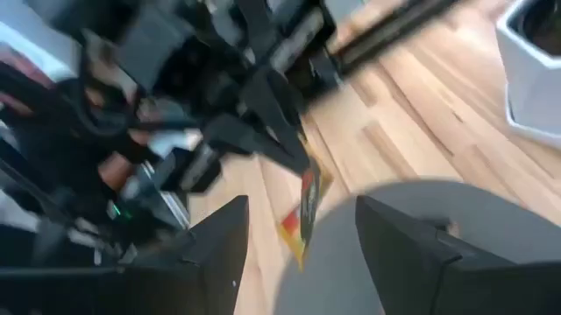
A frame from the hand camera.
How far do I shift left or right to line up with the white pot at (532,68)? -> 22.1 centimeters right to line up with the white pot at (532,68).
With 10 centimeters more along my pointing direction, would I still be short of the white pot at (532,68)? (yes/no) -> Yes.
